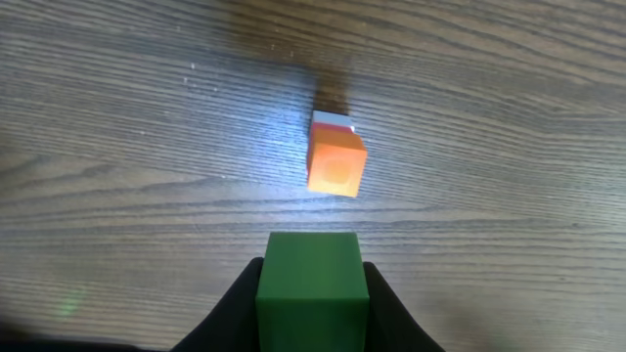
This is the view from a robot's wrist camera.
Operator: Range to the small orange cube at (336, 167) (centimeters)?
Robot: 15.8 centimetres.
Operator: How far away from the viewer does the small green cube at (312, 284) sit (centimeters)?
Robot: 7.5 centimetres.
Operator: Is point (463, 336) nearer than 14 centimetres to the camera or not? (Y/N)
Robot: N.
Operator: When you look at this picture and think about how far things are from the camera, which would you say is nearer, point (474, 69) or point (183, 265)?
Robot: Point (474, 69).
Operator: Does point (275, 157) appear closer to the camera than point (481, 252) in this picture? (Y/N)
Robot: Y.
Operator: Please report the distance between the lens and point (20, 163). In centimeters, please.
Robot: 23.2 centimetres.
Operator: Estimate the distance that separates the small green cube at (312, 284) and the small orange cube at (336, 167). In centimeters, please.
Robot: 8.9 centimetres.
